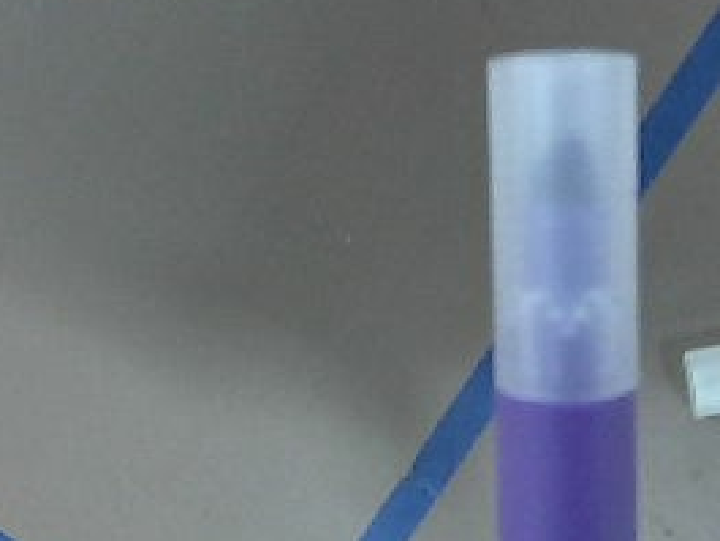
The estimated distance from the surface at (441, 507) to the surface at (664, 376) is 5.9cm.
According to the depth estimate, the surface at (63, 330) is 28.6cm from the camera.
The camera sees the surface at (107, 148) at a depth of 27.9cm.
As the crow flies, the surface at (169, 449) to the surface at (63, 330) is 3.5cm.
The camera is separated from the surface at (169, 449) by 28.7cm.
